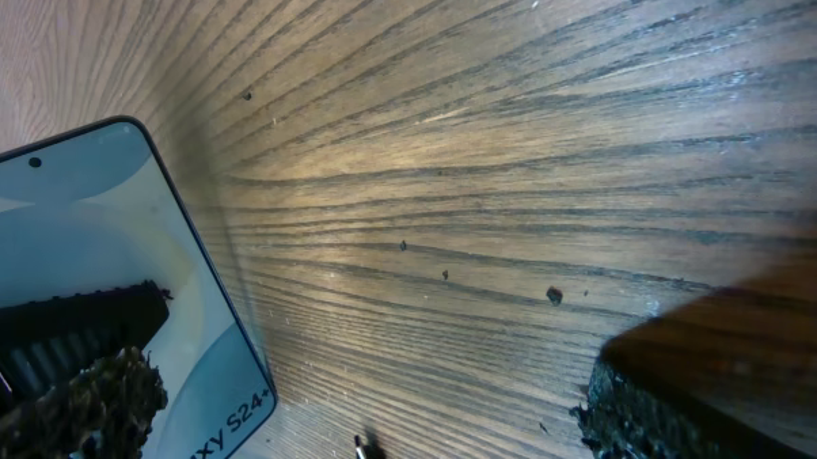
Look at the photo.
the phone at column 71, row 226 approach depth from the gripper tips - 6.4 cm.
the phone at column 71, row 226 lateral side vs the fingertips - Left.
